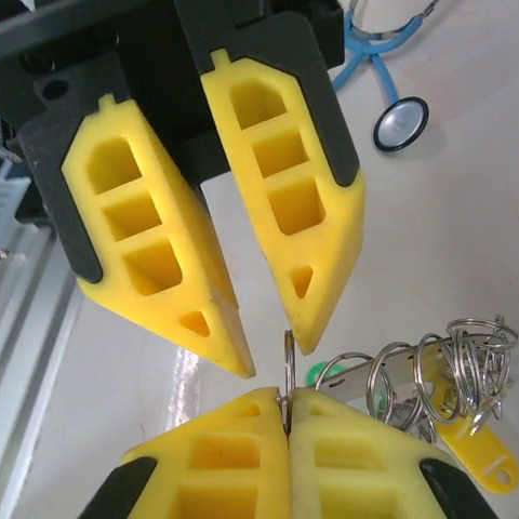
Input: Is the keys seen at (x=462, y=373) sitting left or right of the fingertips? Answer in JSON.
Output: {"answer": "right"}
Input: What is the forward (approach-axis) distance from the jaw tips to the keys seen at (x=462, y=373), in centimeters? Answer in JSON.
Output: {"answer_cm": 7.8}
